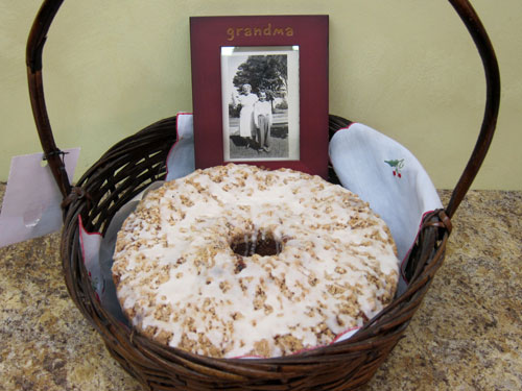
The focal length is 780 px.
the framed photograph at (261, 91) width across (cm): 15
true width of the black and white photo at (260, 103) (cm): 8
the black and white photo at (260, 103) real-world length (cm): 12
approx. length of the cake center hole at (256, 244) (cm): 5
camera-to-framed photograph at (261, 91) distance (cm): 84
